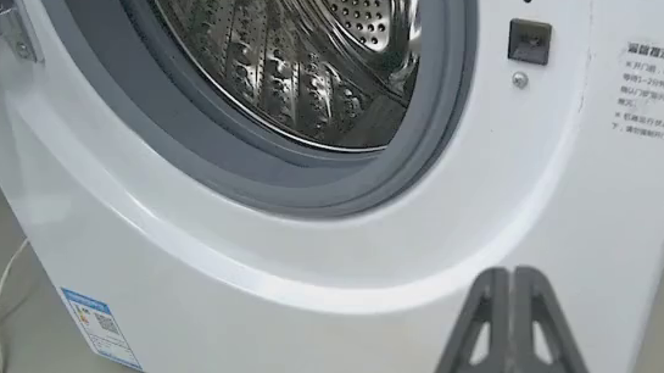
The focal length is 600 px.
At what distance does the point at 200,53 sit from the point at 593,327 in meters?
0.432

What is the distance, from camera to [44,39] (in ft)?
1.779

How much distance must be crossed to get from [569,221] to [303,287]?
0.260m

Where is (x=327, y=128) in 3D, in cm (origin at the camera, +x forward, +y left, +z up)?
(62.0, 0.3, 5.7)

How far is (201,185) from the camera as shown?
53.4 cm

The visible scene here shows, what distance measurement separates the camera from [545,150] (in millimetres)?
333

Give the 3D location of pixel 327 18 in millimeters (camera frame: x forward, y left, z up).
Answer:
(673, 2, 177)

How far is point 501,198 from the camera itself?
1.211 feet

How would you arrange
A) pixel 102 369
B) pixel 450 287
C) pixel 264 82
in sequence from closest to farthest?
pixel 450 287 < pixel 264 82 < pixel 102 369

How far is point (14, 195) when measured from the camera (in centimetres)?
66.0

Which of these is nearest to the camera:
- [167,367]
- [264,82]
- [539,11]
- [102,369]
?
[539,11]

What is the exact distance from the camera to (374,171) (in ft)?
1.365

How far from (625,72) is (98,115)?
1.418ft

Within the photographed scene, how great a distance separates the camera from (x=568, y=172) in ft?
1.024

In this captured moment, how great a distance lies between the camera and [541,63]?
312mm

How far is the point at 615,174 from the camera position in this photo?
0.974 feet

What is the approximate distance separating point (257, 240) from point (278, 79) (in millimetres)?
181

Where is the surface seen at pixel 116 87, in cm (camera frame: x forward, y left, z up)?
(52.3, 15.9, 7.4)

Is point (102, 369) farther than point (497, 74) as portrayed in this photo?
Yes

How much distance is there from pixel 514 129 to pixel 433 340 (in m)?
0.187

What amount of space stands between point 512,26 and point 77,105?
0.388 meters

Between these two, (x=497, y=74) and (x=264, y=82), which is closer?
(x=497, y=74)
